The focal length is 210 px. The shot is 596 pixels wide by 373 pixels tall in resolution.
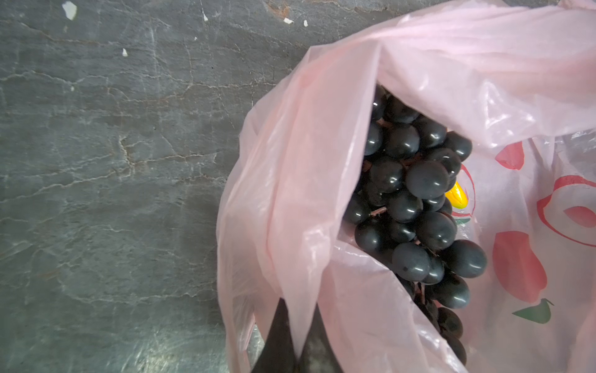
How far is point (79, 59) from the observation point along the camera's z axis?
4.58 inches

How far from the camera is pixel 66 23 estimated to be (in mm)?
117

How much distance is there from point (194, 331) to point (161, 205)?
0.066 meters

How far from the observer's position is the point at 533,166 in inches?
7.67

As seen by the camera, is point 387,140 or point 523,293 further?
point 523,293

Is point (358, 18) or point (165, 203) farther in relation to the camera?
point (358, 18)

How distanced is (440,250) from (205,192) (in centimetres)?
14.4

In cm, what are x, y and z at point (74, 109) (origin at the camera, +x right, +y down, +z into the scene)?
(-12.0, -3.5, 11.2)

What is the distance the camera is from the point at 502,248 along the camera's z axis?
17.4cm

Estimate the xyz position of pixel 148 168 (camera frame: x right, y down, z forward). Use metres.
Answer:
(-0.084, -0.005, 0.117)

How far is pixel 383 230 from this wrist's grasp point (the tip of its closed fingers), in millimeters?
68

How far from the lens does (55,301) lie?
9.8 cm

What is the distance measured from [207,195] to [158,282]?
48 millimetres

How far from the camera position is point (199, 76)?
133 millimetres

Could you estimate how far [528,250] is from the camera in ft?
0.567

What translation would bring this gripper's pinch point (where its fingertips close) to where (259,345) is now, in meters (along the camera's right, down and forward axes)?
(-0.021, 0.037, 0.024)

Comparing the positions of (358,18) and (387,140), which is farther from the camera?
(358,18)

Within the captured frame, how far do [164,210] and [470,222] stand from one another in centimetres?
23.0

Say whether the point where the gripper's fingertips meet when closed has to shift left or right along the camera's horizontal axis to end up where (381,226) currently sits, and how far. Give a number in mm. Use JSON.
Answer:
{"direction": "right", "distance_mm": 53}

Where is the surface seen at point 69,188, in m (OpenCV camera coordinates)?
(-0.116, 0.005, 0.106)

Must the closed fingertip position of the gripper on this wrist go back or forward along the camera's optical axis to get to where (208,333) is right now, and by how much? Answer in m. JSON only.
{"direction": "forward", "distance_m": 0.018}

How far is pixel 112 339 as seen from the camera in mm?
101

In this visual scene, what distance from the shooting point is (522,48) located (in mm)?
97

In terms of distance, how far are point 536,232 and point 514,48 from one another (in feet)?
0.545

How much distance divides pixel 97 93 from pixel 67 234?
0.233 ft
